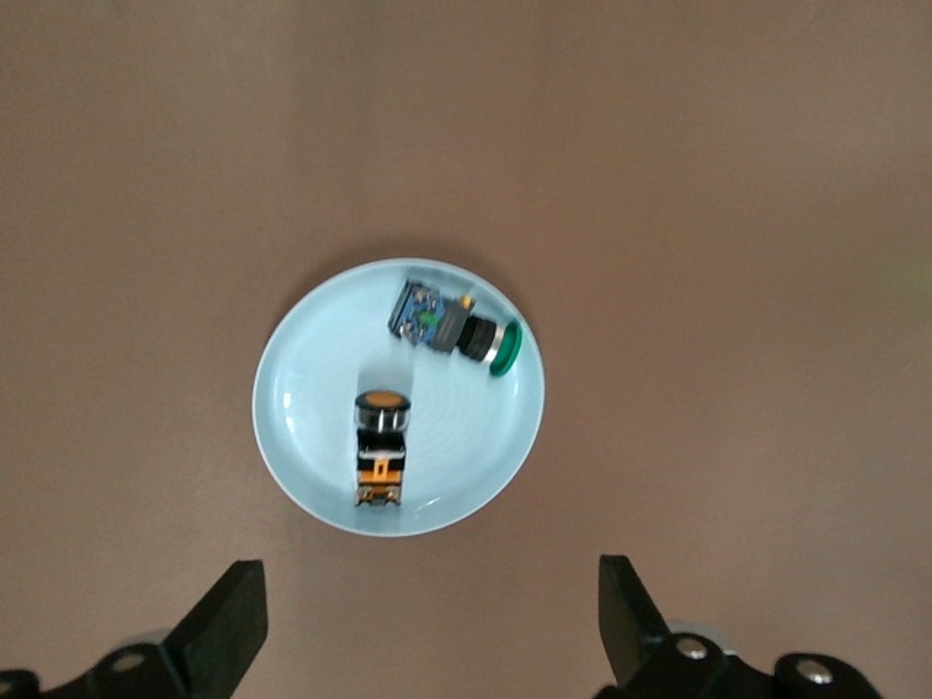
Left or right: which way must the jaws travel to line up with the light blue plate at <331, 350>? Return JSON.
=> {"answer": "left"}
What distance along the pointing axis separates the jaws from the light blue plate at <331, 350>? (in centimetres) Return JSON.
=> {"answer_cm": 19.4}
